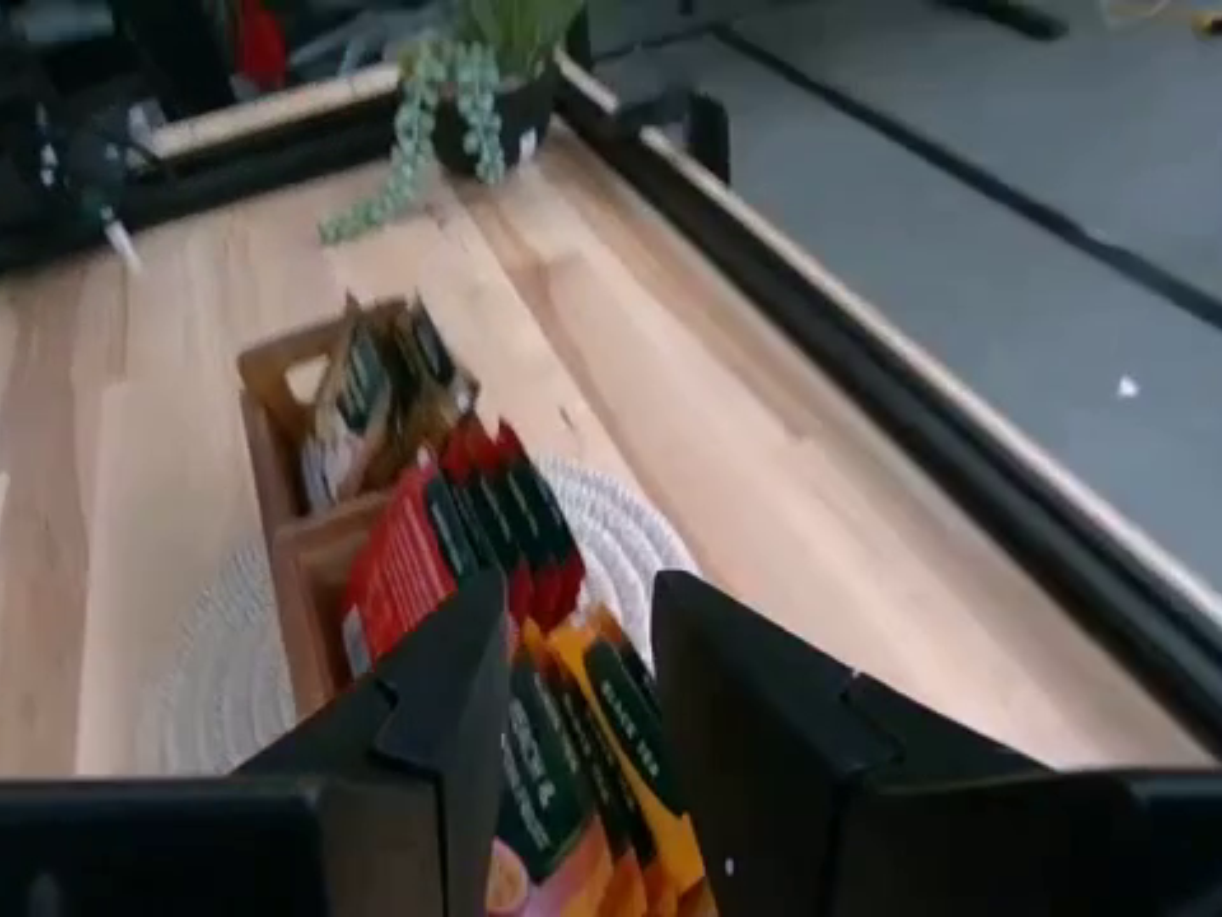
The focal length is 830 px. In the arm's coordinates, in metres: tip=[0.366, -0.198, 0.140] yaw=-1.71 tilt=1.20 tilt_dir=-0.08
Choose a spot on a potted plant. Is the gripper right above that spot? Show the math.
Potted plant: at (479, 77)
Spot straight below the gripper: (634, 849)
Offset right in the picture ≈ -0.041 m
Offset up in the picture ≈ 0.428 m
Picture right, in the arm's axes = (cos(yaw), sin(yaw)) = (cos(-1.71), sin(-1.71)) = (-0.139, -0.990)
Picture up, in the arm's axes = (-sin(yaw), cos(yaw)) = (0.990, -0.139)
Move = offset right * picture right + offset up * picture up = -0.041 * (-0.139, -0.990) + 0.428 * (0.990, -0.139) = (0.429, -0.019) m
Goal = tip + move = (0.366, -0.198) + (0.429, -0.019) = (0.795, -0.217) m
Distance to move = sqrt(0.429^2 + (-0.019)^2) = 0.429 m
Lined up (within 0.02 m)? 0.429 >= 0.02, so no
